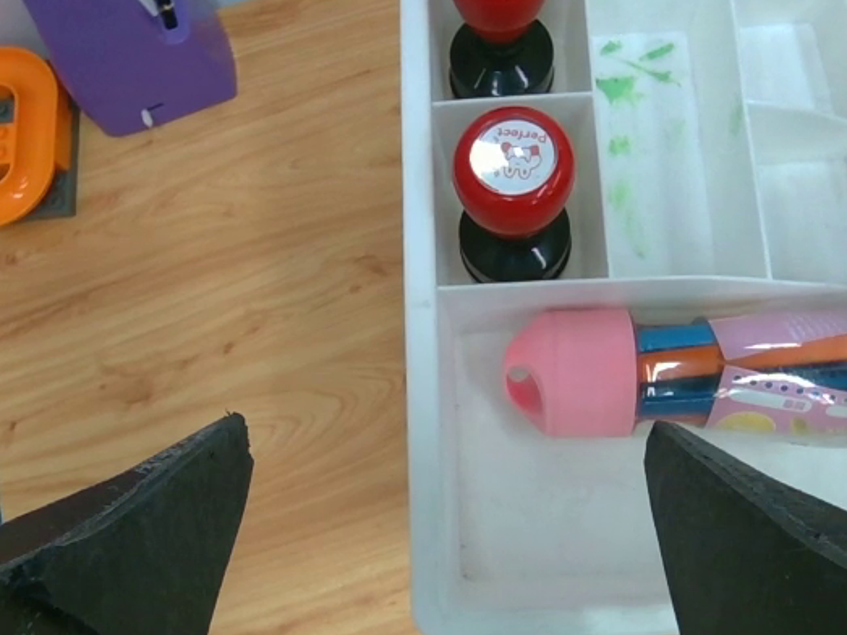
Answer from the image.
**Would you agree or disagree that, from the camera's view, the purple stapler is not on the gripper's right?**
Agree.

**Sorting items by how far they are from the camera, closest first, does the pink cap at (570, 353) come after the purple stapler?**
No.

**To bring the pink cap at (570, 353) into the middle of the view after focusing on the purple stapler, should I tell the operator to pan right or left?**
Right.

**Would the left arm have the shorter reach to the white tray at (742, 211), if arms stood at the photo's left and right edges?**
No.

**If the purple stapler is ranked as more distant from the camera than the pink cap at (570, 353), is that ranking wrong or correct?**
Correct.

